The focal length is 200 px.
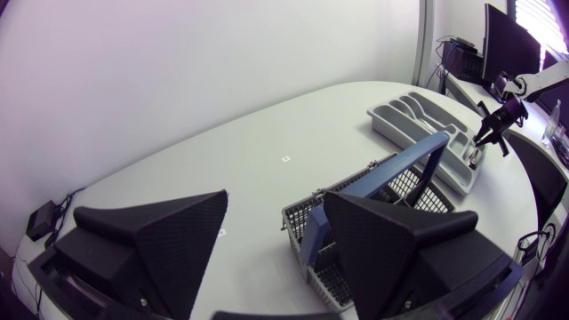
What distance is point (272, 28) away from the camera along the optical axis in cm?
57.6

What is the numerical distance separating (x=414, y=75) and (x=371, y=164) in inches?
30.62

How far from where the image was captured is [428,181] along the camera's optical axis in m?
0.233

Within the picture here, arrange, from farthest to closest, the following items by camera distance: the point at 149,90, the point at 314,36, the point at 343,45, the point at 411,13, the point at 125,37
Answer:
the point at 411,13 > the point at 343,45 > the point at 314,36 > the point at 149,90 > the point at 125,37

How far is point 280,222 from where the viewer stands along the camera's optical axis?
14.22 inches

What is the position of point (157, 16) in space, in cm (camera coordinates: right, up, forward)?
(-32.0, 34.8, 39.3)

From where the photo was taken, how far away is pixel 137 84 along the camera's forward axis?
0.463 meters

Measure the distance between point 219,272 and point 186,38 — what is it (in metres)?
0.574

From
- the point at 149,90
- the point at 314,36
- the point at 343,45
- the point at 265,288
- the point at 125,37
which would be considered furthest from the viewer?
the point at 343,45

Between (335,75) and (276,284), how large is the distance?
0.788 meters

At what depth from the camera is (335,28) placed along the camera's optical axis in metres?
0.676

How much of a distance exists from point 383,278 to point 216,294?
0.322 meters

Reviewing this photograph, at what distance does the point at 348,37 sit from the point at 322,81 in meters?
0.230

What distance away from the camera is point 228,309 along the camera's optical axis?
0.773 feet

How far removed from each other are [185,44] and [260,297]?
620 millimetres

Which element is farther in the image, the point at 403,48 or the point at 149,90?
the point at 403,48

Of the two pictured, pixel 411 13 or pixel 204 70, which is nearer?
pixel 204 70

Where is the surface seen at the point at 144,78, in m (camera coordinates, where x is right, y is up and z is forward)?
(-0.378, 0.191, 0.467)

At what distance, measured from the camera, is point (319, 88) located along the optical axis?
0.797 meters

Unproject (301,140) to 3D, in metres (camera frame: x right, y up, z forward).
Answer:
(0.069, 0.011, 0.540)

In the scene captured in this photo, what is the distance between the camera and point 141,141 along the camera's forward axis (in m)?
0.553

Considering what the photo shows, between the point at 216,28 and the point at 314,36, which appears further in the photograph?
the point at 314,36

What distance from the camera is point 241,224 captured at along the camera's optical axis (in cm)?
36.7
